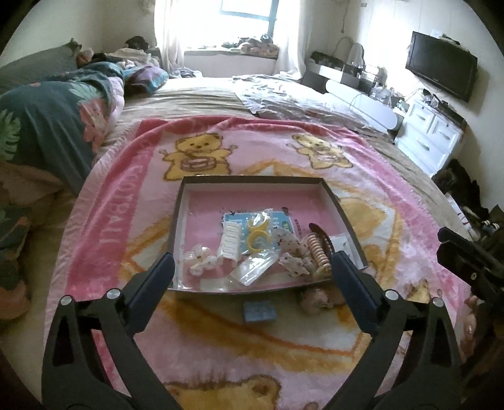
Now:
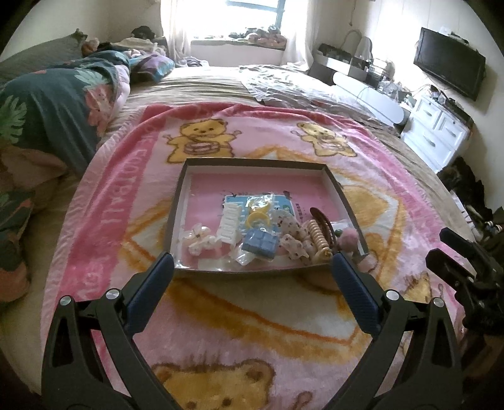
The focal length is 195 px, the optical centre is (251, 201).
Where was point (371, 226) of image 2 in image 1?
[369, 238]
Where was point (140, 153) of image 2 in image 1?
[137, 170]
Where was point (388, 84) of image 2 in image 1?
[381, 90]
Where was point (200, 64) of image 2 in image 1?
[193, 75]
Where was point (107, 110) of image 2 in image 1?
[102, 126]
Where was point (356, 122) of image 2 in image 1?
[350, 131]
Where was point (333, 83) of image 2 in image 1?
[326, 91]
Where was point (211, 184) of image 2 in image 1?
[209, 201]
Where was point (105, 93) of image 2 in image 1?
[99, 108]
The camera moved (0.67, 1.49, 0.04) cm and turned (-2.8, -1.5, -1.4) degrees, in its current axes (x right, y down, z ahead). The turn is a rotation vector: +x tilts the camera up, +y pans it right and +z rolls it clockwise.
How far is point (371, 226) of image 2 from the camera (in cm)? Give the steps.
In image 1: (369, 238)
Lens distortion: too large to triangulate
Depth ≈ 34.7 cm
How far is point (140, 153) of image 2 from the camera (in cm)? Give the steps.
In image 1: (137, 170)
Lens distortion: too large to triangulate
Depth ≈ 41.3 cm
